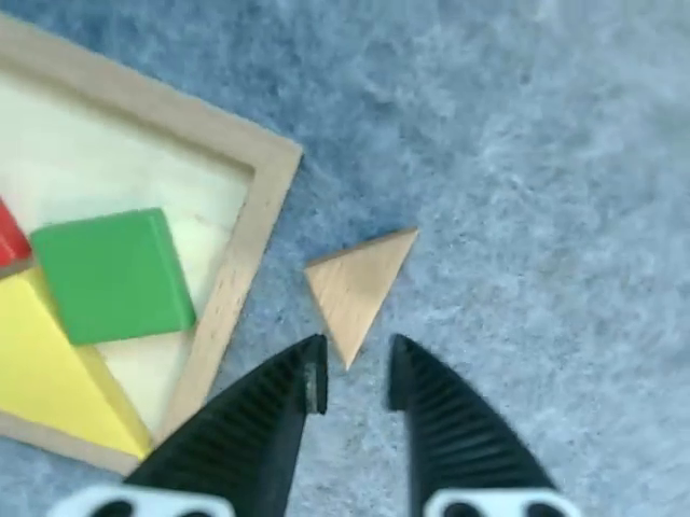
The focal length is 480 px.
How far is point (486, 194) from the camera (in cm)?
13.6
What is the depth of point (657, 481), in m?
0.169
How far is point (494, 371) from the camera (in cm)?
15.5
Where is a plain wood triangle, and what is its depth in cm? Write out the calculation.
Location: (358, 283)
Endpoints: (311, 262), (384, 300)
Size in pixels = sqrt((384 - 311)^2 + (300 - 262)^2) = 82 px
Actual size ≈ 2.4 cm
Distance = focal length * actual size / size in pixels = 480 * 2.4 / 82 = 14.0 cm
